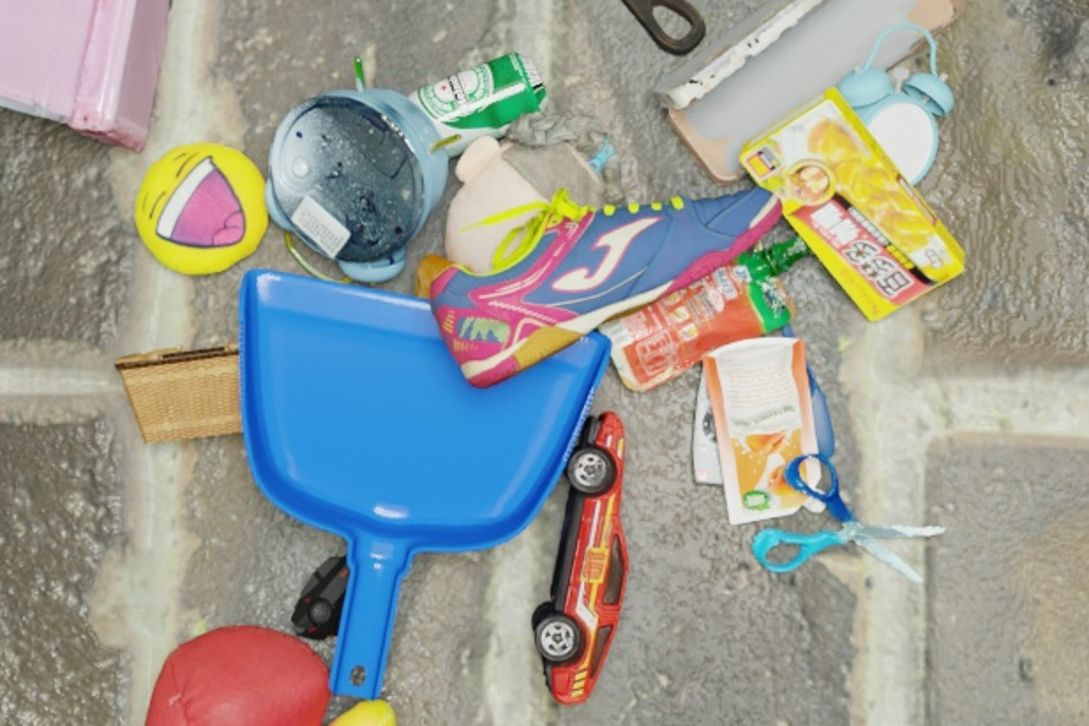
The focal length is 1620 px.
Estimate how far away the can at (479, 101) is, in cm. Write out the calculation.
Opposite edges: (430, 120), (539, 74)
Actual size ≈ 8.2 cm
Size in the image = √((539 - 430)² + (120 - 74)²) = 118 px
Depth = focal length · actual size / size in the image = 1620 · 8.2 / 118 = 112.6 cm
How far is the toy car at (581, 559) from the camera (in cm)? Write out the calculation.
Opposite edges: (620, 418), (557, 702)
Actual size ≈ 19.2 cm
Size in the image = √((620 - 557)² + (702 - 418)²) = 291 px
Depth = focal length · actual size / size in the image = 1620 · 19.2 / 291 = 106.9 cm
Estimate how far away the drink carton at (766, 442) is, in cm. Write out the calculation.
Opposite edges: (750, 339), (780, 517)
Actual size ≈ 12.1 cm
Size in the image = √((780 - 750)² + (517 - 339)²) = 181 px
Depth = focal length · actual size / size in the image = 1620 · 12.1 / 181 = 108.3 cm
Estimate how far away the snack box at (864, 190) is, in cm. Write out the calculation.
Opposite edges: (784, 119), (923, 294)
Actual size ≈ 14.8 cm
Size in the image = √((923 - 784)² + (294 - 119)²) = 223 px
Depth = focal length · actual size / size in the image = 1620 · 14.8 / 223 = 107.5 cm
